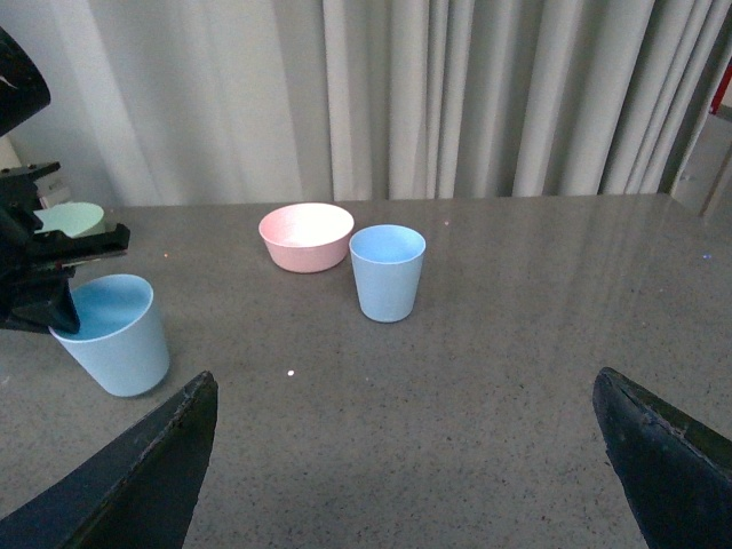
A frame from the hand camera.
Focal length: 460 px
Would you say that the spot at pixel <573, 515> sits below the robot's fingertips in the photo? Yes.
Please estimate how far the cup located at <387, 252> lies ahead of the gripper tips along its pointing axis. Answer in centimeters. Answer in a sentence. To be level with the cup located at <387, 252>, the gripper must still advance 37.3 cm.
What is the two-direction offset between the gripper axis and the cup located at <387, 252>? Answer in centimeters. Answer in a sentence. It's 1.3 cm right and 15.5 cm down in the gripper's frame.
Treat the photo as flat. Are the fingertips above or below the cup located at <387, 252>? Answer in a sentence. The fingertips appear below the cup located at <387, 252> in the photo.
